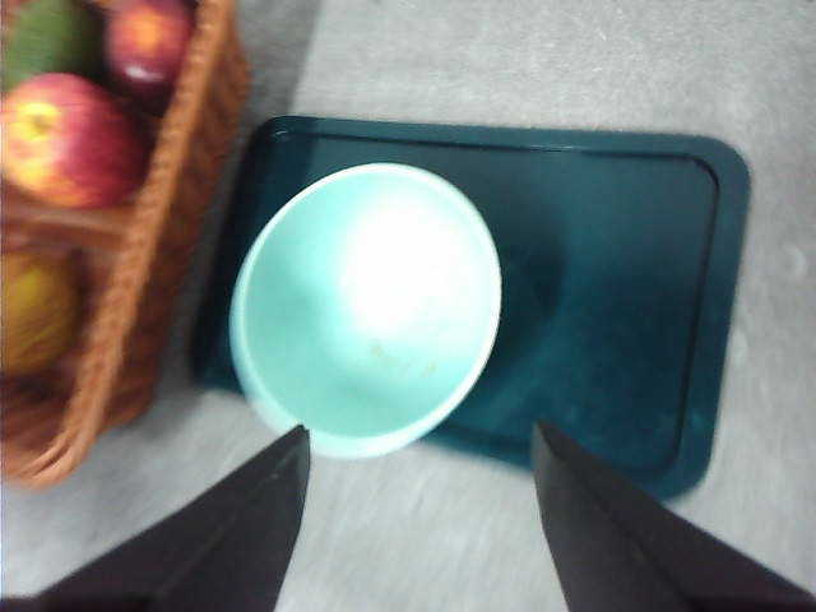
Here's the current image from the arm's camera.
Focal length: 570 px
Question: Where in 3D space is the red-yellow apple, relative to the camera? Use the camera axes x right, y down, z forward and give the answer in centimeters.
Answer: (-18.2, -8.4, 29.7)

